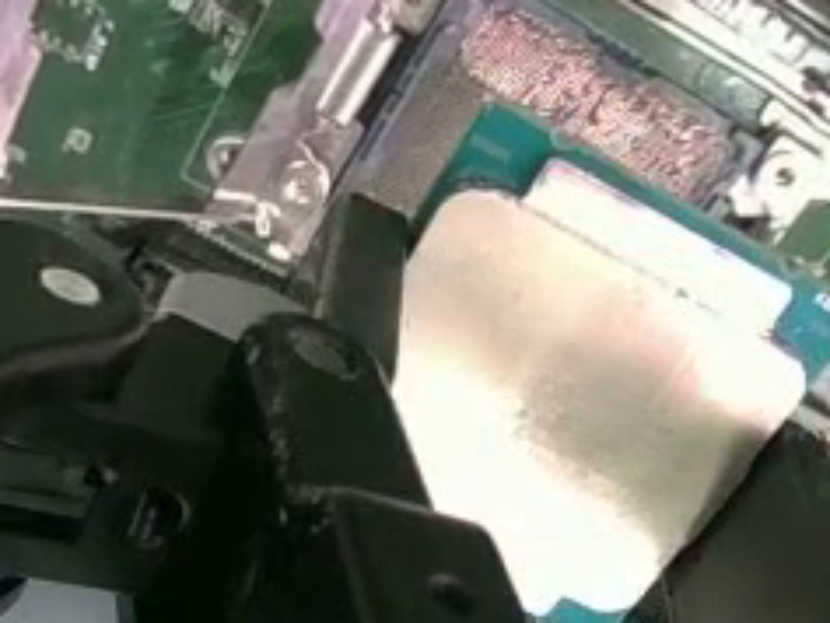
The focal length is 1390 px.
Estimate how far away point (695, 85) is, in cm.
23.5
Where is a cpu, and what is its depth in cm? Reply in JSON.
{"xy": [583, 404], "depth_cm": 14.4}
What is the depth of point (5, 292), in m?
0.099
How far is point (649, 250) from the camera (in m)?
0.137
